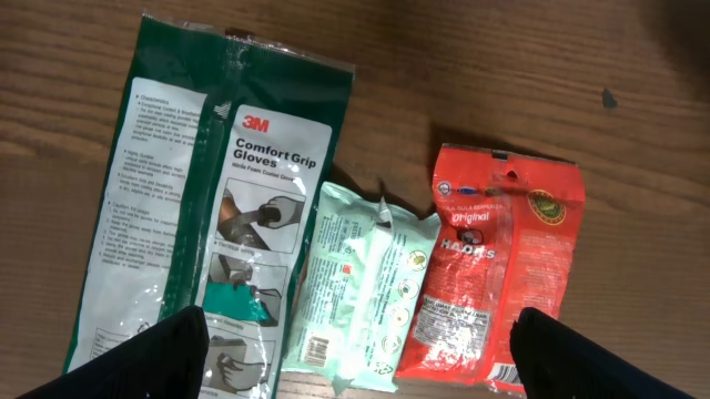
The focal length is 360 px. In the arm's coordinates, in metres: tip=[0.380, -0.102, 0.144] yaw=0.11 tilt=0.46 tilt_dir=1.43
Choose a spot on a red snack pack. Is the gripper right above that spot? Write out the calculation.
Red snack pack: pixel (508, 195)
Spot straight below the gripper: (330, 251)
Error right in the image ≈ 0.114 m
Error up in the image ≈ 0.037 m
Image right, in the arm's axes = (cos(yaw), sin(yaw)) = (cos(0.11), sin(0.11)) = (0.994, 0.110)
Image up, in the arm's axes = (-sin(yaw), cos(yaw)) = (-0.110, 0.994)
Move = error right × image right + error up × image up = 0.114 × (0.994, 0.110) + 0.037 × (-0.110, 0.994) = (0.109, 0.049) m
Target = tip + move = (0.380, -0.102) + (0.109, 0.049) = (0.489, -0.053) m
Distance to move = √(0.109² + 0.049²) = 0.120 m
Lined up (within 0.02 m)? 0.120 ≥ 0.02, so no
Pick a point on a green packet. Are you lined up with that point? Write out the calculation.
Green packet: pixel (373, 242)
Spot straight below the gripper: (330, 251)
Error right in the image ≈ 0.026 m
Error up in the image ≈ 0.006 m
Image right, in the arm's axes = (cos(yaw), sin(yaw)) = (cos(0.11), sin(0.11)) = (0.994, 0.110)
Image up, in the arm's axes = (-sin(yaw), cos(yaw)) = (-0.110, 0.994)
Move = error right × image right + error up × image up = 0.026 × (0.994, 0.110) + 0.006 × (-0.110, 0.994) = (0.025, 0.009) m
Target = tip + move = (0.380, -0.102) + (0.025, 0.009) = (0.405, -0.093) m
Distance to move = √(0.025² + 0.009²) = 0.027 m
Lined up (within 0.02 m)? 0.027 ≥ 0.02, so no
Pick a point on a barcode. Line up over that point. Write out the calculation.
Barcode: pixel (504, 372)
Spot straight below the gripper: (330, 251)
Error right in the image ≈ 0.113 m
Error up in the image ≈ -0.080 m
Image right, in the arm's axes = (cos(yaw), sin(yaw)) = (cos(0.11), sin(0.11)) = (0.994, 0.110)
Image up, in the arm's axes = (-sin(yaw), cos(yaw)) = (-0.110, 0.994)
Move = error right × image right + error up × image up = 0.113 × (0.994, 0.110) + (-0.080) × (-0.110, 0.994) = (0.121, -0.067) m
Target = tip + move = (0.380, -0.102) + (0.121, -0.067) = (0.501, -0.169) m
Distance to move = √(0.121² + (-0.067)²) = 0.138 m
Lined up before moving (within 0.02 m)? 0.138 ≥ 0.02, so no
